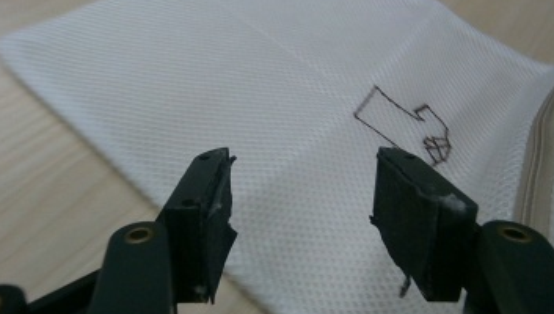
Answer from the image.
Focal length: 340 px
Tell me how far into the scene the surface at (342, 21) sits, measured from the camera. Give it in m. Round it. Roughly 0.28 meters
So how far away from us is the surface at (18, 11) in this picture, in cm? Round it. Roughly 22 centimeters
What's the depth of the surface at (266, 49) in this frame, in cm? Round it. Roughly 24 centimeters
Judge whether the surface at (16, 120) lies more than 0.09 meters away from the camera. Yes
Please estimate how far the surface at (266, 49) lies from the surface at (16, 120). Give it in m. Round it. Roughly 0.16 meters
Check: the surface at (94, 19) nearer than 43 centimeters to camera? Yes
